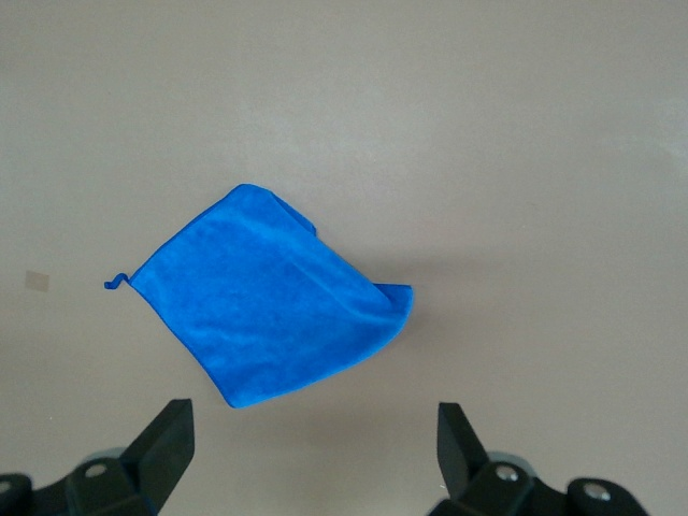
[INFO] forward distance from fingertips along the gripper's pointing direction to the towel at (274, 296) (cm): 39
[INFO] the towel at (274, 296) offset from gripper (L/R) (cm; use signs: + is right): -8
